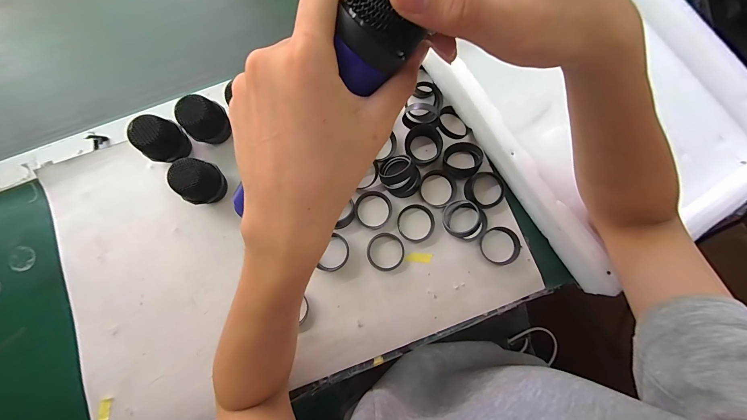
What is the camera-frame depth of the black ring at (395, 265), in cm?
36.6
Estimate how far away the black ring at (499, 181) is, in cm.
37.3
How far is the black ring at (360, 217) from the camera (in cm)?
37.3
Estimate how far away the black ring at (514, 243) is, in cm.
36.5
